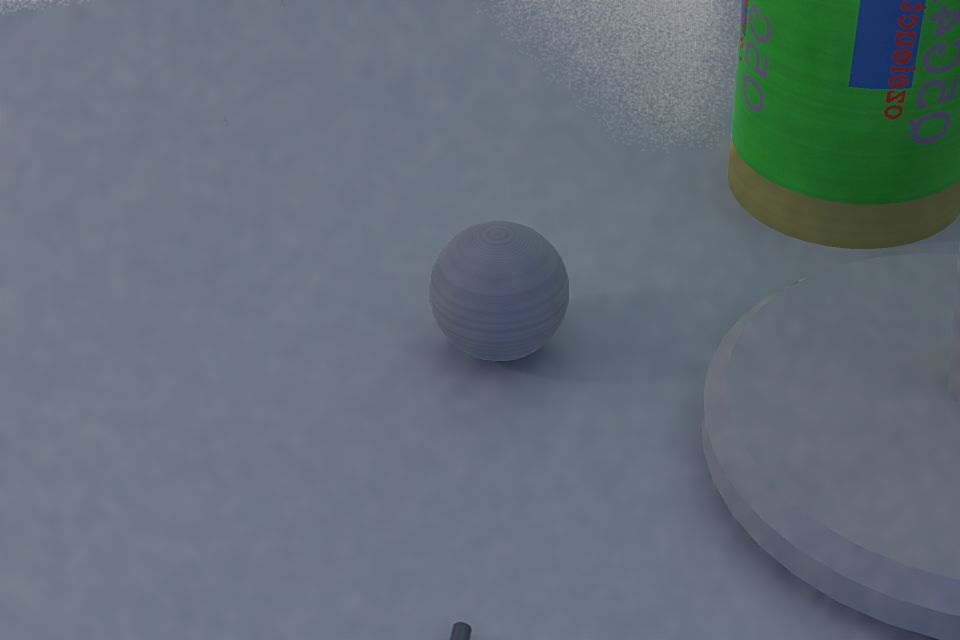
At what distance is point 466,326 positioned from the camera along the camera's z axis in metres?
0.374

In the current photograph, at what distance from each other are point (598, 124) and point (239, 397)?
0.531ft

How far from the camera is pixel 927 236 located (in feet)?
1.411

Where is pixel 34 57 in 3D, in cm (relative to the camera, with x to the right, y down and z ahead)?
(-15.5, -9.1, 53.0)

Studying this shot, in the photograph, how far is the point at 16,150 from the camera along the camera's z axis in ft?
1.581

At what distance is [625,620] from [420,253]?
144 millimetres

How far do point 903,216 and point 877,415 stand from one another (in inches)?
3.73

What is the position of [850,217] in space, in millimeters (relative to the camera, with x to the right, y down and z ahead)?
(102, -28, 421)

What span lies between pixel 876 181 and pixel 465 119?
0.138 meters

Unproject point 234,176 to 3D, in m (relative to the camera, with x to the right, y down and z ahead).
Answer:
(-0.075, -0.044, 0.466)

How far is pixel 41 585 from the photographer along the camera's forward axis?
337mm

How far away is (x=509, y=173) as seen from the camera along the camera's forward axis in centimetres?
46.3

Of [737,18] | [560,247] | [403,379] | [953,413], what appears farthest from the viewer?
[737,18]

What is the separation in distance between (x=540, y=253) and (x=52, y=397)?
0.423 ft

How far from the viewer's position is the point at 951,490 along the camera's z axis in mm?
327

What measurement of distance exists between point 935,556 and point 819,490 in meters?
0.028

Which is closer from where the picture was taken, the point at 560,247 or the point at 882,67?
the point at 882,67

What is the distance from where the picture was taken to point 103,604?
0.332m

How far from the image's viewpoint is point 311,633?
1.062 ft

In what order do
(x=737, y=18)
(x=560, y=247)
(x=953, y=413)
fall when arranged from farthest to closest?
(x=737, y=18), (x=560, y=247), (x=953, y=413)

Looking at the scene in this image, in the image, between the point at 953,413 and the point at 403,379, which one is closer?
the point at 953,413

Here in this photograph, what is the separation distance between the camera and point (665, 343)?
0.397 metres

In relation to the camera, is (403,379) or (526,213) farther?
(526,213)
